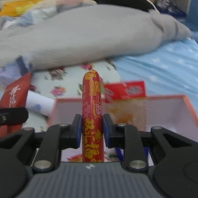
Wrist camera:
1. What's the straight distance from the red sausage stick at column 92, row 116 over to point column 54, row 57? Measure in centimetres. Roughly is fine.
56 centimetres
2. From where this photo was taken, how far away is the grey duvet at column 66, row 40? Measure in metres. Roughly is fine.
0.67 metres
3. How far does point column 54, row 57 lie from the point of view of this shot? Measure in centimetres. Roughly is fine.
63 centimetres
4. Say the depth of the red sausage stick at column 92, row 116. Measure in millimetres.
139 millimetres
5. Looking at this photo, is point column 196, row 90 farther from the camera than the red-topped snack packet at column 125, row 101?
Yes
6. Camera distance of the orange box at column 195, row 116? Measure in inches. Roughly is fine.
13 inches
